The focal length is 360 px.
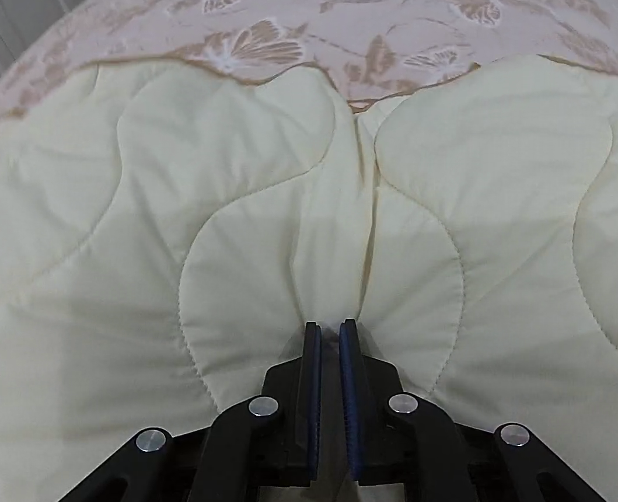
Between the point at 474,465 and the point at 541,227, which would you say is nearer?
the point at 474,465

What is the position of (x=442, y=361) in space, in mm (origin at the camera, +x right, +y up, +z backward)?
(45, -38, -115)

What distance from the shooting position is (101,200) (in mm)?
149

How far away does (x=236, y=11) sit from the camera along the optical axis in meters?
0.315

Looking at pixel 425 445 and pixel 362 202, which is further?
pixel 362 202

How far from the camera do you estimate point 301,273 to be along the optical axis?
0.139 m

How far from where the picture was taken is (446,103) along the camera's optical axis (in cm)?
15.5

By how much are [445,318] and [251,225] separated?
8.3 centimetres

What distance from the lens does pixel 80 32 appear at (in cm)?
39.7

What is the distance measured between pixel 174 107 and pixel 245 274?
100mm

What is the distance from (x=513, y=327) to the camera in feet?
0.370

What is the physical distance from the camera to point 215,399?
0.395ft

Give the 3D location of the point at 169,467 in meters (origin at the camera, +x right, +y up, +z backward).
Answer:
(-0.029, -0.044, -0.060)

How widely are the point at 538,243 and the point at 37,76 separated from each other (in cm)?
56.4

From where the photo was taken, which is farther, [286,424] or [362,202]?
[362,202]

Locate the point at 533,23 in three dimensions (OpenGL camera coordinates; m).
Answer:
(0.215, 0.222, -0.250)

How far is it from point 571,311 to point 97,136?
23.5 cm

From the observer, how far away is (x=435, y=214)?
138 millimetres

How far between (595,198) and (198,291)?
177 millimetres

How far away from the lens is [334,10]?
0.285 meters

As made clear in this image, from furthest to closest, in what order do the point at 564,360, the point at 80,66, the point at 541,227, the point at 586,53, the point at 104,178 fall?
1. the point at 80,66
2. the point at 586,53
3. the point at 104,178
4. the point at 541,227
5. the point at 564,360

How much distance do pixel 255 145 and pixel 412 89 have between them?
0.115m

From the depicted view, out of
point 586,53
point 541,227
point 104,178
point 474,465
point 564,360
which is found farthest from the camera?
point 586,53
